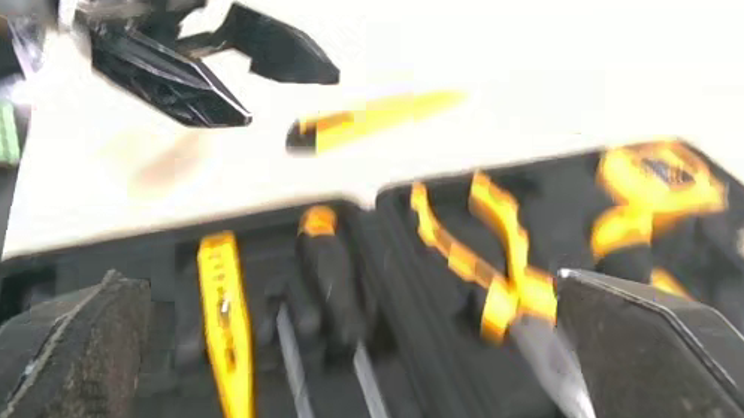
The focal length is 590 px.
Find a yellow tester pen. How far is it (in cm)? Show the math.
Location: (220, 273)
Edges: (213, 364), (251, 359)
Size in the image = √((251 - 213)² + (364 - 359)²) = 38 px
Real size ≈ 1.7 cm
Distance from the camera = focal length × real size / size in the image = 590 × 1.7 / 38 = 26.4 cm
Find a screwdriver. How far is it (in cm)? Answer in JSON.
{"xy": [326, 259], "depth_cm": 27.7}
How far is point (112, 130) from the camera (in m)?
0.430
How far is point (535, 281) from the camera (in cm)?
25.9
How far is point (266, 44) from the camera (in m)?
0.327
